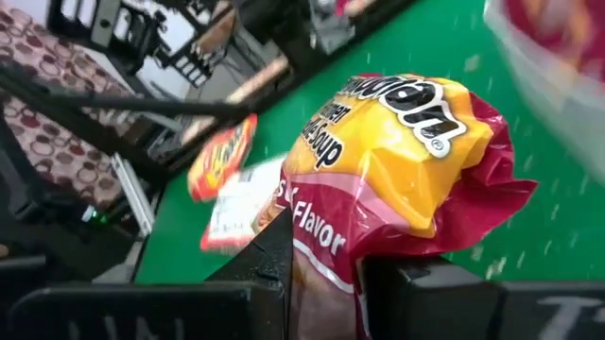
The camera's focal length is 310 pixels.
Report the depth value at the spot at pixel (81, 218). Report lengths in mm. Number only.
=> 668
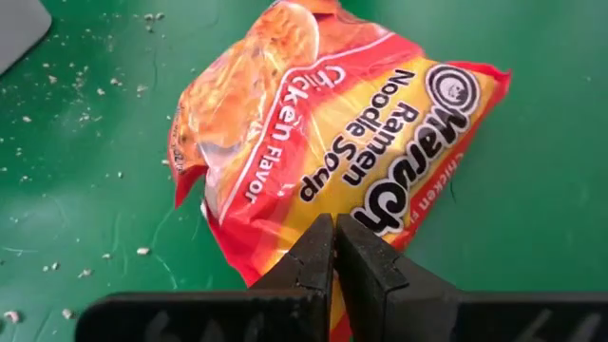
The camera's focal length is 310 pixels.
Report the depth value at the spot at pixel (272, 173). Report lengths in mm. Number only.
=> 108
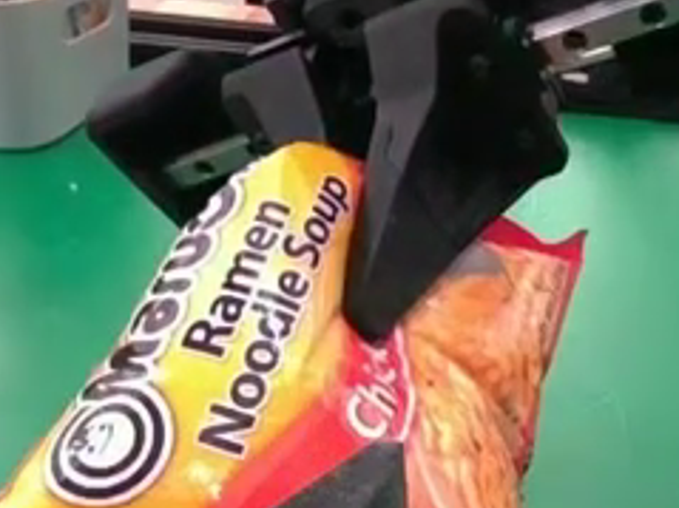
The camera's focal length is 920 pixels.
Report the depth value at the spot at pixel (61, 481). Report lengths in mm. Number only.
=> 134
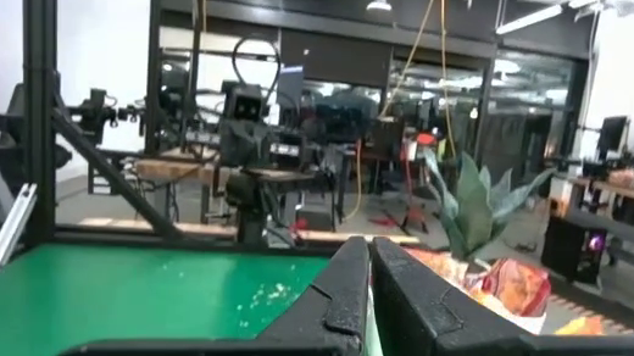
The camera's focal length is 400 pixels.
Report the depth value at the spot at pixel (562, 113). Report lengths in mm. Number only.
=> 5149
